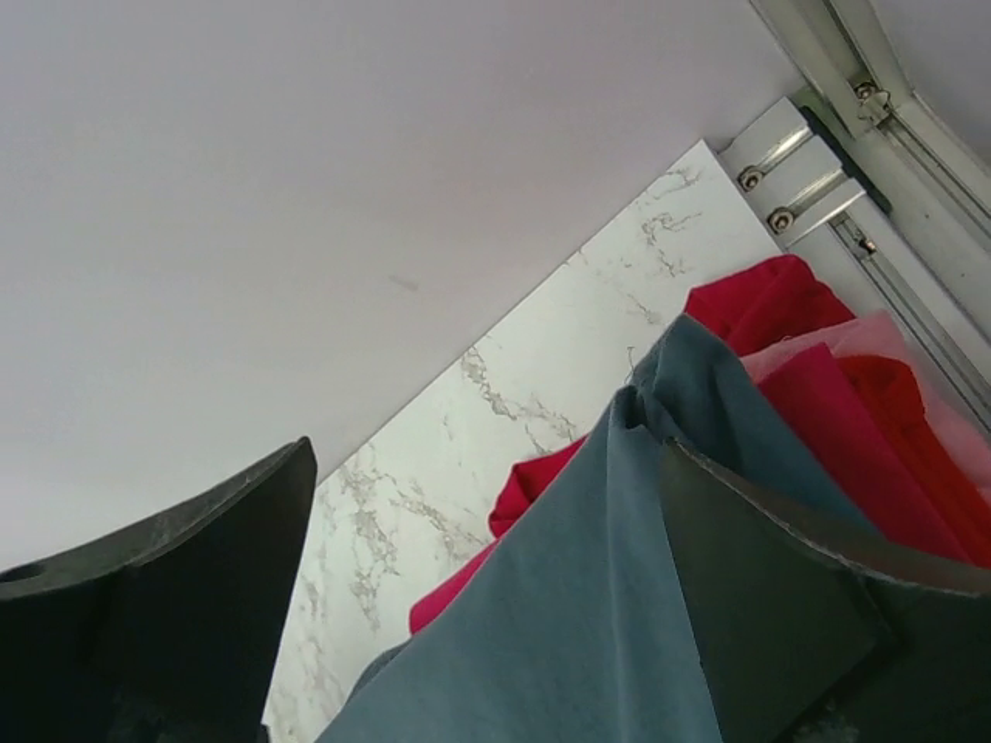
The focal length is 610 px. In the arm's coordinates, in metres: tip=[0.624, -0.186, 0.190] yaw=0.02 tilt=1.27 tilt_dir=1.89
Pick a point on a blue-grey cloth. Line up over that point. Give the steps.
Blue-grey cloth: pixel (565, 643)
Where the gripper would land: (621, 476)
Gap right in the image ≈ -0.035 m
Gap up in the image ≈ -0.054 m
Image right, in the arm's axes = (cos(yaw), sin(yaw)) = (cos(0.02), sin(0.02)) = (1.000, 0.020)
Image up, in the arm's axes = (-sin(yaw), cos(yaw)) = (-0.020, 1.000)
Move = gap right * image right + gap up * image up = -0.035 * (1.000, 0.020) + (-0.054) * (-0.020, 1.000) = (-0.034, -0.055) m
Target = tip + move = (0.624, -0.186) + (-0.034, -0.055) = (0.590, -0.241) m
Length of the move = sqrt((-0.034)^2 + (-0.055)^2) = 0.065 m
Already lined up (within 0.02 m)? 0.065 >= 0.02, so no
